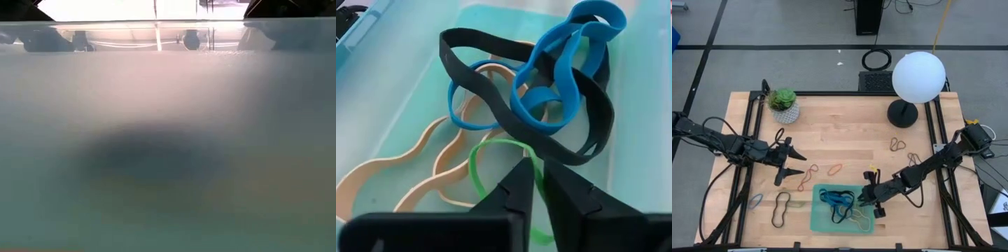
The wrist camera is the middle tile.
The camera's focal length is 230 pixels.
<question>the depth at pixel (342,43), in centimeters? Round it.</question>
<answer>Looks like 21 centimeters.</answer>
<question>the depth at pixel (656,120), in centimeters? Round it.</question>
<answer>Looks like 17 centimeters.</answer>
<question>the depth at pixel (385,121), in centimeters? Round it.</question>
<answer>Looks like 19 centimeters.</answer>
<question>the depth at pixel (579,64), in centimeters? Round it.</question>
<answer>Looks like 19 centimeters.</answer>
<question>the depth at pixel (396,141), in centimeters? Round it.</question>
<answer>Looks like 18 centimeters.</answer>
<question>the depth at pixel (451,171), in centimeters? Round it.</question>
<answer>Looks like 14 centimeters.</answer>
